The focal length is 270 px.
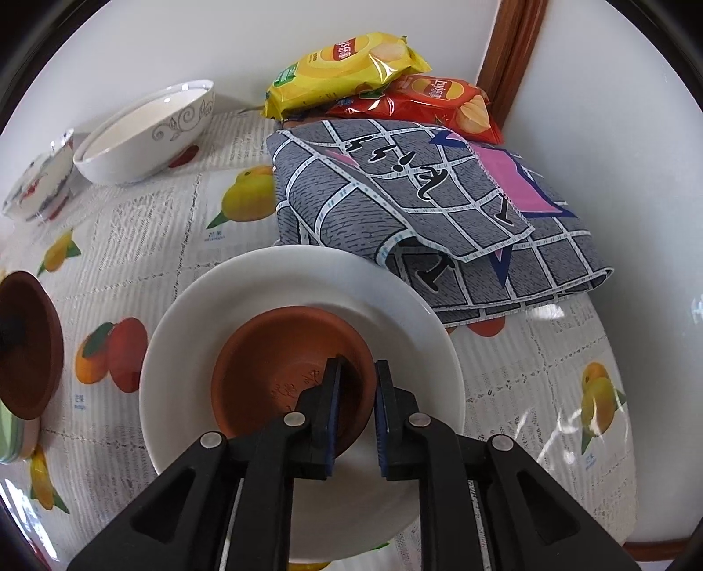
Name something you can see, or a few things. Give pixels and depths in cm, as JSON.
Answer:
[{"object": "terracotta dish", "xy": [281, 364], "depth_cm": 11.6}, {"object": "white bowl", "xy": [307, 272], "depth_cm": 11.2}]

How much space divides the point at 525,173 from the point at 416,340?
8.65 inches

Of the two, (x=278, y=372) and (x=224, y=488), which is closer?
(x=224, y=488)

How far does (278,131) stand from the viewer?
186mm

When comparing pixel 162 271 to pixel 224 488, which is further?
pixel 162 271

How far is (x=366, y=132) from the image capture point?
19.2 cm

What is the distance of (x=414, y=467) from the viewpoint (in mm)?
63

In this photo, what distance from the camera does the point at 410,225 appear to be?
103 mm

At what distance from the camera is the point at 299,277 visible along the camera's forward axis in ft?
0.369

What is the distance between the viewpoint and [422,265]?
161 mm

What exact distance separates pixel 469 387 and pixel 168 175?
0.336 m

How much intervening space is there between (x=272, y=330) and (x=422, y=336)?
6.2cm

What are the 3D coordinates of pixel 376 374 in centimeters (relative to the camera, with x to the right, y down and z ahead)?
(0.8, 3.0, 10.4)

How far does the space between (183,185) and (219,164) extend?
0.149 feet

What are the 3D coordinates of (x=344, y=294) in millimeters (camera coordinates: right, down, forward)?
(-5, -2, 114)

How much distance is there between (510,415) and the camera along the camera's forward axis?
0.463 feet

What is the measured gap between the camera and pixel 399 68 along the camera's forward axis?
0.630 ft
